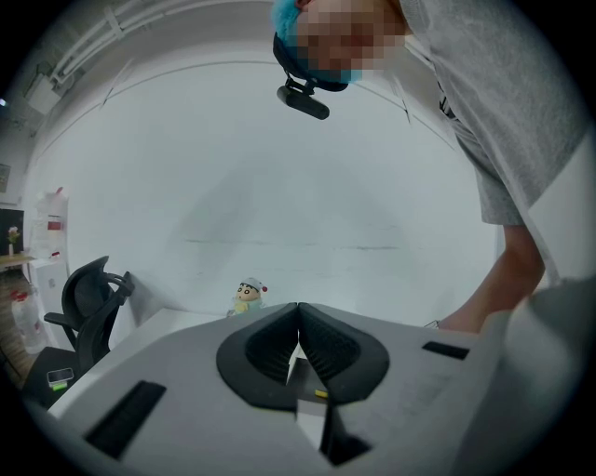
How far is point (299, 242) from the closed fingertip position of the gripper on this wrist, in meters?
0.443

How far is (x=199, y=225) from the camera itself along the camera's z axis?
0.469 meters

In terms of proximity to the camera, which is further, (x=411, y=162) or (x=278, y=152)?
(x=411, y=162)

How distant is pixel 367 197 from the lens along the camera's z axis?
61.3 cm

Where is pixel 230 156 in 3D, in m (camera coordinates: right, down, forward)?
(-0.259, -0.321, 0.483)

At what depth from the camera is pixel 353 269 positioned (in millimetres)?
605

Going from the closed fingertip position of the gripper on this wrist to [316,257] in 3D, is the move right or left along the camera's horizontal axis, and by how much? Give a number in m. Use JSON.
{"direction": "right", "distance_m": 0.075}

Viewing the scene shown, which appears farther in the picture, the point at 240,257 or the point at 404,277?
the point at 404,277

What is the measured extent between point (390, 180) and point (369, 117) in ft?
1.325

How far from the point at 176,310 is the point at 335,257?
726mm

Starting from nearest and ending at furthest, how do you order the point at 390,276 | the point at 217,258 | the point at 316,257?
the point at 217,258
the point at 316,257
the point at 390,276

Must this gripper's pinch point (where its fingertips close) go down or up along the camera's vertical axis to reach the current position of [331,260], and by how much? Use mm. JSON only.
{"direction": "down", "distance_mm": 47}

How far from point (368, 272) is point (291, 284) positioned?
37.3 centimetres

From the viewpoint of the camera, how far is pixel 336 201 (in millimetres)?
581

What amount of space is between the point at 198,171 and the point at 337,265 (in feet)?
2.270

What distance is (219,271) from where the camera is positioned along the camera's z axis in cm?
48.9

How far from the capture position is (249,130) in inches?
19.37

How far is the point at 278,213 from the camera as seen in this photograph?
1.747ft

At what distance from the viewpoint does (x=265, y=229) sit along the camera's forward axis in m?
0.524

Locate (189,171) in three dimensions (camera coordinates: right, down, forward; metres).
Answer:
(-0.422, -0.262, 0.449)

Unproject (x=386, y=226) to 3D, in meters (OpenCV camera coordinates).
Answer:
(0.457, -0.055, 0.640)

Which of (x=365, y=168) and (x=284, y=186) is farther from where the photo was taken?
(x=365, y=168)

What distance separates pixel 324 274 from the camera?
577 mm

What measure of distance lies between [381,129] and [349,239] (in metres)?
0.700

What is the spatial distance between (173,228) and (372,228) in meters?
0.857

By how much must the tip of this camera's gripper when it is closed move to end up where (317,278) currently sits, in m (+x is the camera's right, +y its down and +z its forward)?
(0.081, 0.120, 0.460)

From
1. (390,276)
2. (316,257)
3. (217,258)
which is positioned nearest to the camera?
(217,258)
